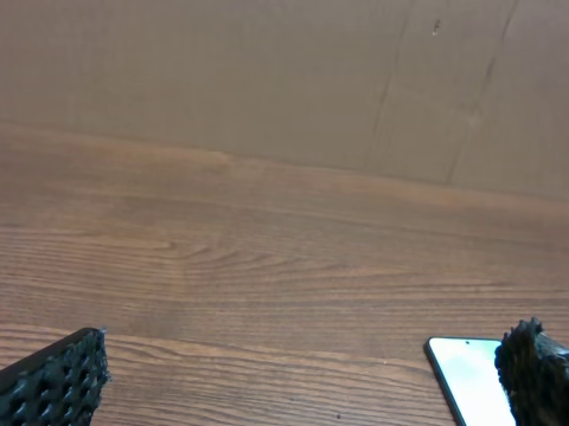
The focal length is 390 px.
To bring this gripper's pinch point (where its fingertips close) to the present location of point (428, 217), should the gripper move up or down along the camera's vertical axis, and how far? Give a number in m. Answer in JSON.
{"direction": "up", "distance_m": 0.028}

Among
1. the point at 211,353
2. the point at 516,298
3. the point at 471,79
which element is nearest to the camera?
the point at 211,353

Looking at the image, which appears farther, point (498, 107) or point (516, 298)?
point (498, 107)

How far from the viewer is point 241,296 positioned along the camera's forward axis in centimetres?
34.4

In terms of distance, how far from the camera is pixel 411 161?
62.4 cm

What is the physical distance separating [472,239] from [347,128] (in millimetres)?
245

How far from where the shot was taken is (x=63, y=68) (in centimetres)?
55.7

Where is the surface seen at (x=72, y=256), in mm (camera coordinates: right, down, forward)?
(-195, 40, 357)

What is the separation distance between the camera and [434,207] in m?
0.556

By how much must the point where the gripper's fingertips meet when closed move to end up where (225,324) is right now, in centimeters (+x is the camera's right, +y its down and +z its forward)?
(-4.9, 5.7, 21.9)

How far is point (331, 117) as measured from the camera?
59.2 cm

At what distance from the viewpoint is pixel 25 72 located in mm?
560

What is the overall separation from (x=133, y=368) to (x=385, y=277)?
0.250m

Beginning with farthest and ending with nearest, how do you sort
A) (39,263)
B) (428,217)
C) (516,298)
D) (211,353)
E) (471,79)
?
(471,79) > (428,217) > (516,298) > (39,263) > (211,353)

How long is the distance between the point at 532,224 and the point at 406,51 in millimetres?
315

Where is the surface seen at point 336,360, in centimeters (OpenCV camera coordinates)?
(4.0, 11.5, 29.9)

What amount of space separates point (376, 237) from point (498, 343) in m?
0.175

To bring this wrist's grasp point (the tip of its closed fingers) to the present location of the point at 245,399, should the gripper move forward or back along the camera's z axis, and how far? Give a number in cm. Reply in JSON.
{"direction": "forward", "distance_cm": 16.6}

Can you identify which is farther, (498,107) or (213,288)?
(498,107)

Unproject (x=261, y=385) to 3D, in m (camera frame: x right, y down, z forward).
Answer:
(-0.016, 0.122, 0.271)

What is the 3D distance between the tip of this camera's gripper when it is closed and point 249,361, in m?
0.209

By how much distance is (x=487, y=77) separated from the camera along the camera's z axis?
0.563m

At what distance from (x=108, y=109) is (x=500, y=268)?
1.911 ft

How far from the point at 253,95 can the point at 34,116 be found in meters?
0.335

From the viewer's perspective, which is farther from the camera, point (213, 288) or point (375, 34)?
point (375, 34)

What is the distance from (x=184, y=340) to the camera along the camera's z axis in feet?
0.967

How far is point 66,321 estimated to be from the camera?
0.968 ft
